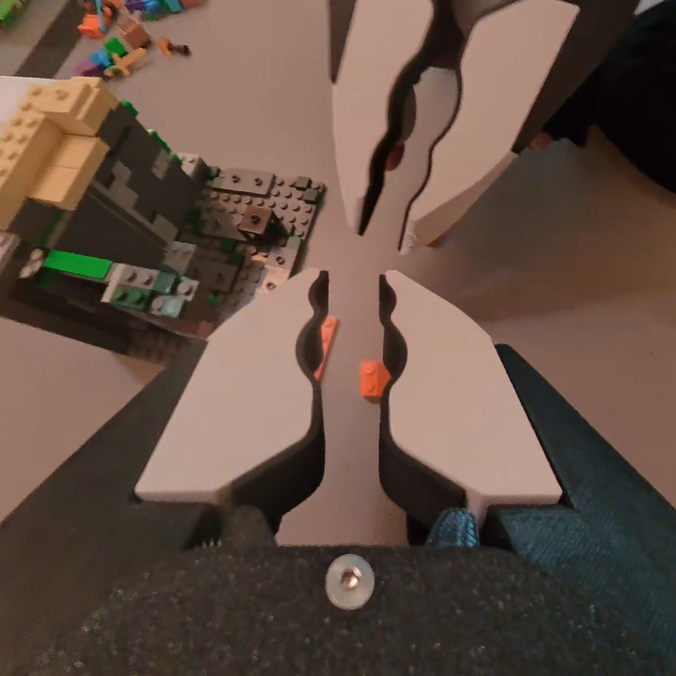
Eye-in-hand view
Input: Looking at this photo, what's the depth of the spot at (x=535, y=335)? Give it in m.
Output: 0.188 meters
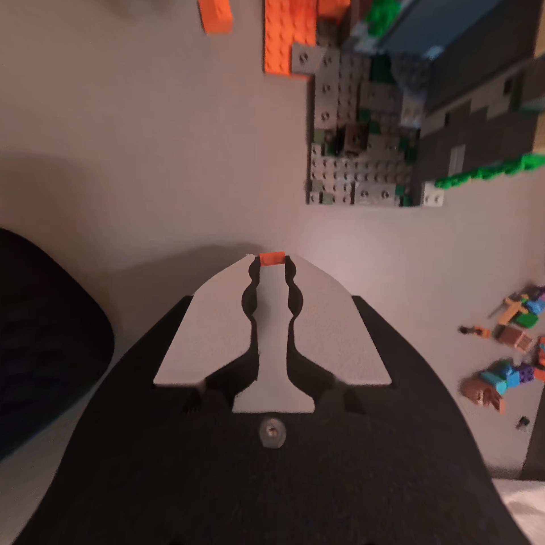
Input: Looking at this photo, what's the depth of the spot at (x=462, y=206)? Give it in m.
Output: 0.188 meters
